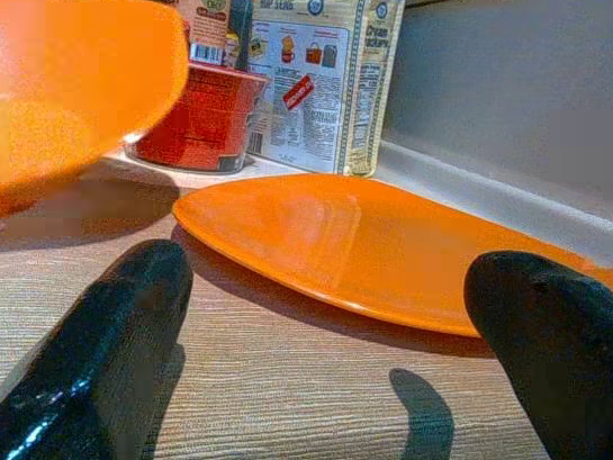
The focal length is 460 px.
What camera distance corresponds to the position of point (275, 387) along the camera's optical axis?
124 millimetres

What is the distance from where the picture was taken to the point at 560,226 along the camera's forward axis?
0.329 meters

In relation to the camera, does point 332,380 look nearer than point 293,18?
Yes

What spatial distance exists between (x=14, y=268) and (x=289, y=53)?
35.2 cm

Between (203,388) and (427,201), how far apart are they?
0.872ft

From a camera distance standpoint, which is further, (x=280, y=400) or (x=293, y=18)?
(x=293, y=18)

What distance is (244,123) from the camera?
378 mm

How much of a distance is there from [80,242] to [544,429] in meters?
0.175

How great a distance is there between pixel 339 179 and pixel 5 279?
9.92 inches

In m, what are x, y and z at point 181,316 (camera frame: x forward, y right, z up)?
(0.092, -0.026, -0.018)

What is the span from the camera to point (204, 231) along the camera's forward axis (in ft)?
0.597

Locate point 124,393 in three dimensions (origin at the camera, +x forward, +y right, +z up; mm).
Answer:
(63, -26, -23)

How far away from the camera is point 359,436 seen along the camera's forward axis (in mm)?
116

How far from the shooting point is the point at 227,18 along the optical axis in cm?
39.0

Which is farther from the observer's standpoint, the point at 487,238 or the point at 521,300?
the point at 487,238

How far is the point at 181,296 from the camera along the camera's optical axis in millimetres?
91

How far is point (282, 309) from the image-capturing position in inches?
6.46

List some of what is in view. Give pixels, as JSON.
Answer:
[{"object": "plate", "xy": [387, 247]}]
